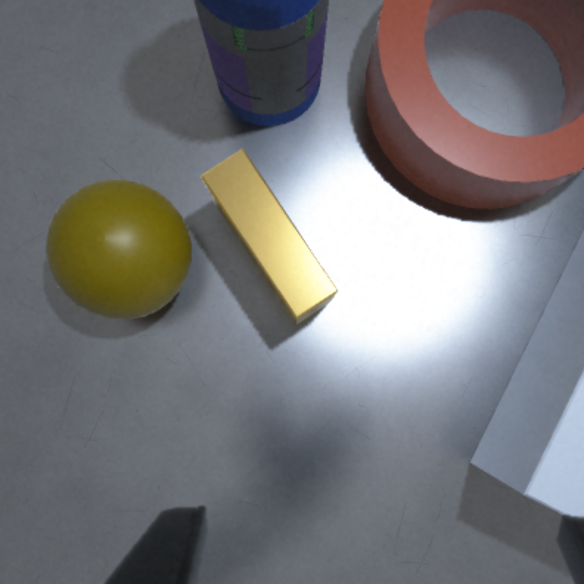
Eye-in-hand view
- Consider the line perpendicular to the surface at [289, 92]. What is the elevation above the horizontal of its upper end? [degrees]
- approx. 0°
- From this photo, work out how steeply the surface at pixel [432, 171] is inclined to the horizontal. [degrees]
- approx. 90°
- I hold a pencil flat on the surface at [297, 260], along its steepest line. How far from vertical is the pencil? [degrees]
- approx. 90°
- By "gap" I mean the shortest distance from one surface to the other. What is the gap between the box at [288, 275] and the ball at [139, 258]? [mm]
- approx. 15 mm
